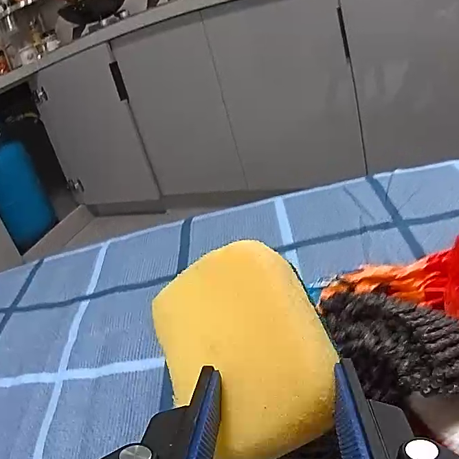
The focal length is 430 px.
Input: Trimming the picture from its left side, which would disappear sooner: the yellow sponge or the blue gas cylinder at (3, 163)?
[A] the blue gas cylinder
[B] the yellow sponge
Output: [A]
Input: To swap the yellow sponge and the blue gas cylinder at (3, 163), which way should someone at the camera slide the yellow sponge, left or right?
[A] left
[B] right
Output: [A]
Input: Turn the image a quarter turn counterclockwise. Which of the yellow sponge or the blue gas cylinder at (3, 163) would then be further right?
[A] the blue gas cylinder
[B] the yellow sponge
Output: [B]
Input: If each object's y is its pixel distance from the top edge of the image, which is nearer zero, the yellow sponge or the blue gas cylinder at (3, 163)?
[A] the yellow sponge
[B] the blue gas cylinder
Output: [B]
